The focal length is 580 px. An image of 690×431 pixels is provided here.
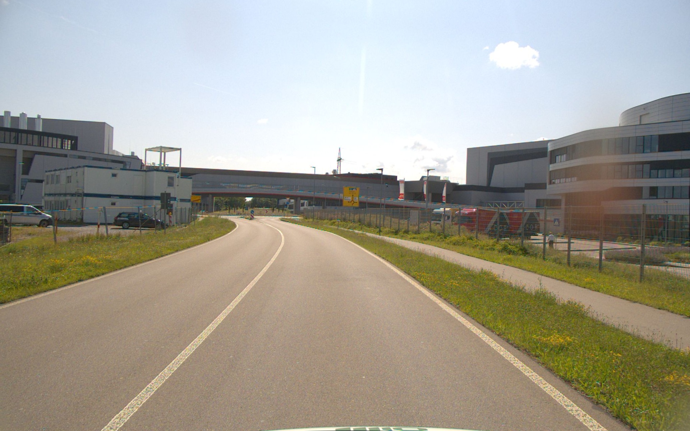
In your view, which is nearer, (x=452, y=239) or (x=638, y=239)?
(x=638, y=239)

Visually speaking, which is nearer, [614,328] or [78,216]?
[614,328]

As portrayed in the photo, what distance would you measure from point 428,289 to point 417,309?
8.13ft

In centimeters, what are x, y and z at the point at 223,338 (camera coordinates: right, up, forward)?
(-158, -149, 721)

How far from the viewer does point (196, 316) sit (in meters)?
8.61

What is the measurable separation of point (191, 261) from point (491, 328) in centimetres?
1207

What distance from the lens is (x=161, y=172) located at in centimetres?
6044

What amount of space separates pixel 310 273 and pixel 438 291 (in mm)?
4141

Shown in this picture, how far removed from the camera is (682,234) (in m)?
14.1

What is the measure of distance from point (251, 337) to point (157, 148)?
207 feet

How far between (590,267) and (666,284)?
4441 mm

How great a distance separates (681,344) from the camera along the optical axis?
7.71m

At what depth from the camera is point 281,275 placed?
14131 millimetres

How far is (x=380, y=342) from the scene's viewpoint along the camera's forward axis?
6.95 meters

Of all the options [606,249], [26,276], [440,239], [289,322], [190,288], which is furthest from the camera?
[440,239]

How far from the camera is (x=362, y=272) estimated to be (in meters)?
15.0

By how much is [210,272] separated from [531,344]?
9797 mm

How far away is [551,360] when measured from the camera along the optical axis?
6173mm

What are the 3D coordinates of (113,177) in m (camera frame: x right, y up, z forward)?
(-24.82, 3.41, 60.83)

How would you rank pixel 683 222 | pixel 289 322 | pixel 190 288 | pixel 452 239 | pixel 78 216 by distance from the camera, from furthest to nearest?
1. pixel 78 216
2. pixel 452 239
3. pixel 683 222
4. pixel 190 288
5. pixel 289 322

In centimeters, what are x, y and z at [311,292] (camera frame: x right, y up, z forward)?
(-75, -149, 1128)

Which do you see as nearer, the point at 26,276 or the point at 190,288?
the point at 190,288

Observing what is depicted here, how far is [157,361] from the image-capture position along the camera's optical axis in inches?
237
